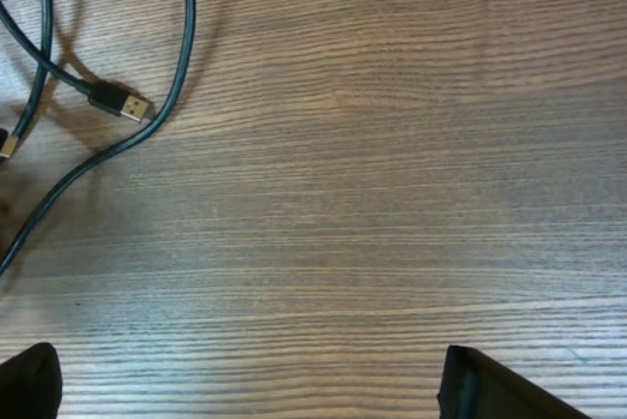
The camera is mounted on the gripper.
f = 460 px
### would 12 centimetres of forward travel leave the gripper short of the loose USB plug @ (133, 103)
Yes

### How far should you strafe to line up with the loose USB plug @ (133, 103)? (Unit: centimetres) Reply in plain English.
The lateral shift required before the jaws line up with the loose USB plug @ (133, 103) is 7.3 centimetres to the left.

